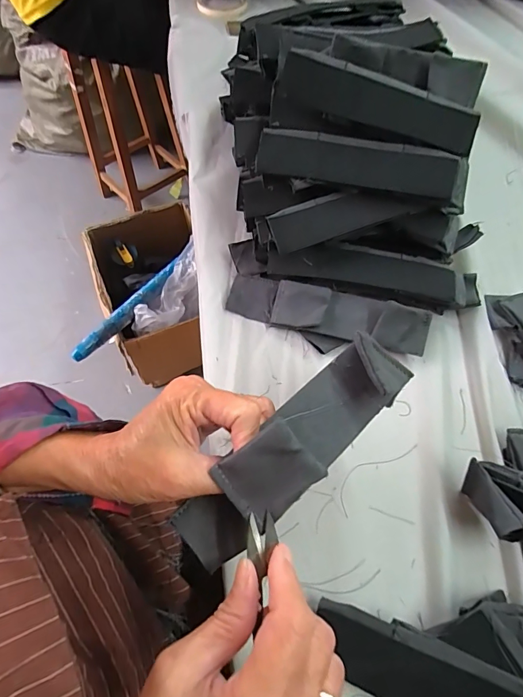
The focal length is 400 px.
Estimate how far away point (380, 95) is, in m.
0.358
